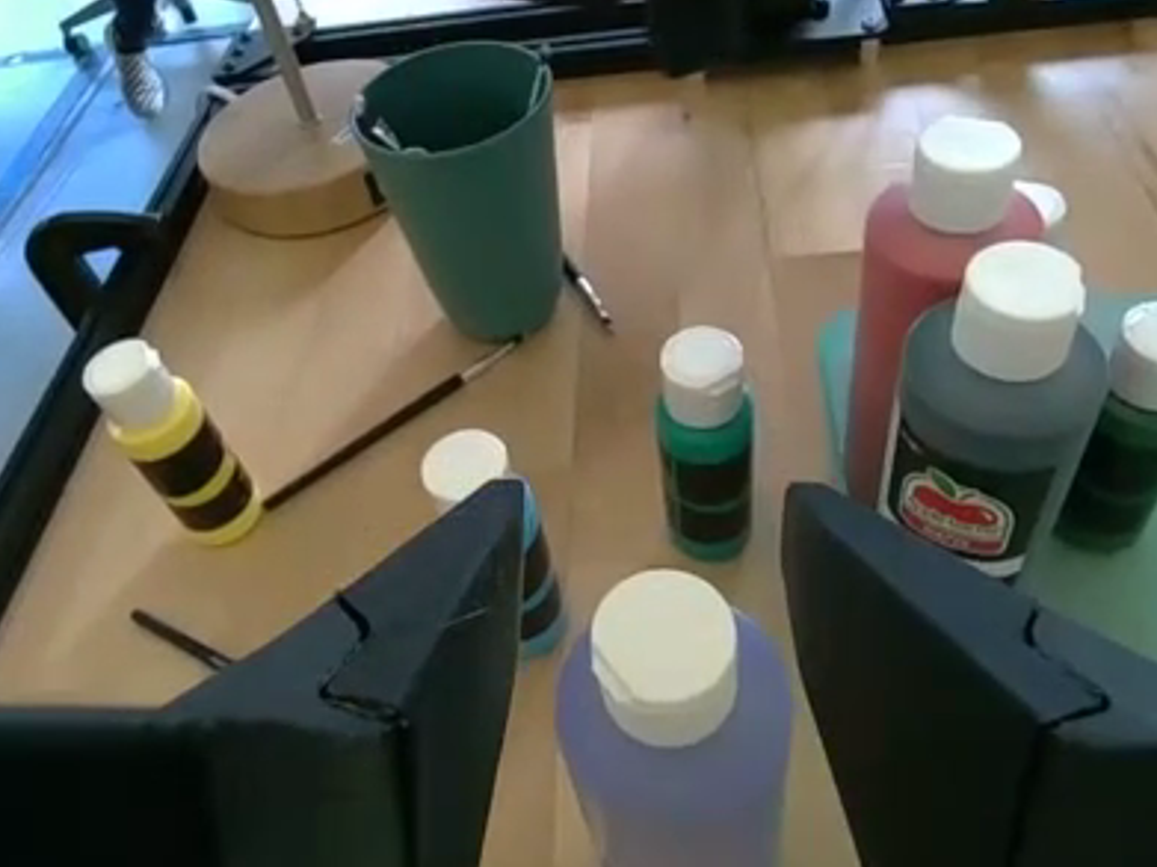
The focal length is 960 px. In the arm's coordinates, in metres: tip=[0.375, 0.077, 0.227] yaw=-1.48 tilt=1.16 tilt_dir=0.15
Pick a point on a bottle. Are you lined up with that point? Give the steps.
Bottle: pixel (664, 699)
Going straight down, the gripper lands at: (696, 844)
Error right in the picture ≈ -0.004 m
Error up in the picture ≈ 0.015 m
Picture right, in the arm's axes = (cos(yaw), sin(yaw)) = (cos(-1.48), sin(-1.48)) = (0.091, -0.996)
Picture up, in the arm's axes = (-sin(yaw), cos(yaw)) = (0.996, 0.091)
Move = error right × picture right + error up × picture up = -0.004 × (0.091, -0.996) + 0.015 × (0.996, 0.091) = (0.015, 0.005) m
Target = tip + move = (0.375, 0.077) + (0.015, 0.005) = (0.390, 0.082) m
Length of the move = √(0.015² + 0.005²) = 0.016 m
Lined up (within 0.02 m)? 0.016 < 0.02, so yes
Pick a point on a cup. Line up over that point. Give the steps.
Cup: pixel (469, 187)
Going straight down, the gripper lands at: (696, 844)
Error right in the picture ≈ -0.067 m
Error up in the picture ≈ 0.260 m
Picture right, in the arm's axes = (cos(yaw), sin(yaw)) = (cos(-1.48), sin(-1.48)) = (0.091, -0.996)
Picture up, in the arm's axes = (-sin(yaw), cos(yaw)) = (0.996, 0.091)
Move = error right × picture right + error up × picture up = -0.067 × (0.091, -0.996) + 0.260 × (0.996, 0.091) = (0.253, 0.090) m
Target = tip + move = (0.375, 0.077) + (0.253, 0.090) = (0.628, 0.167) m
Length of the move = √(0.253² + 0.090²) = 0.269 m
Lined up before moving (within 0.02 m)? 0.269 ≥ 0.02, so no
